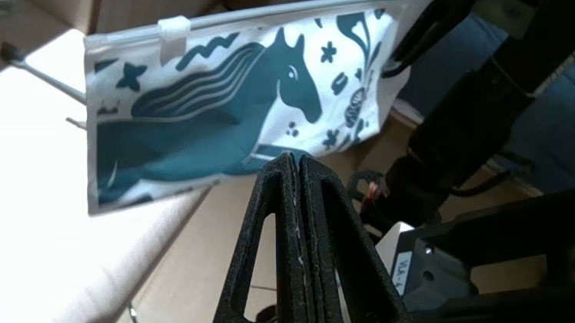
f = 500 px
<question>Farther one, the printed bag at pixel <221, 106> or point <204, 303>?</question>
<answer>point <204, 303></answer>
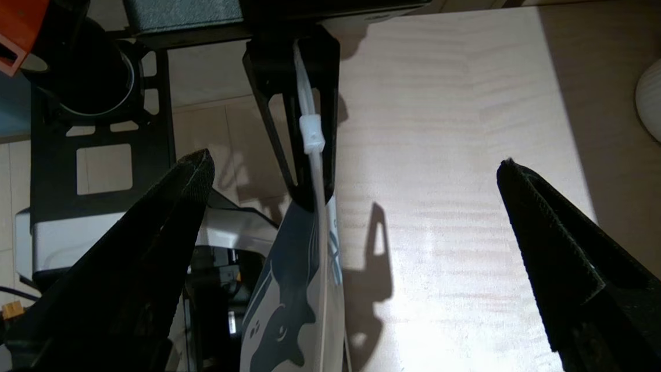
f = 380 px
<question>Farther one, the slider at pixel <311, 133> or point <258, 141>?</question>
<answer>point <258, 141></answer>
